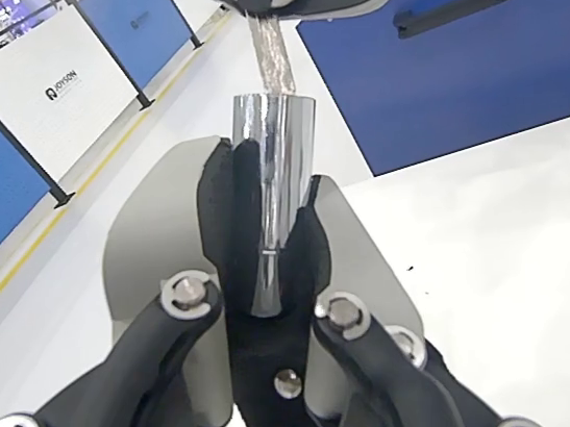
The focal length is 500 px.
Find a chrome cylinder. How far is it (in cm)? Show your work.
Position in the image: (279, 124)
Edges: (273, 95), (273, 316)
Size in pixels = 316 - 95 = 221 px
Real size ≈ 5.1 cm
Distance from the camera = focal length × real size / size in pixels = 500 × 5.1 / 221 = 11.5 cm
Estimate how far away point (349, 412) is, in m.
0.083
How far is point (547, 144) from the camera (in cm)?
56.5
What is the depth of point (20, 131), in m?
3.462
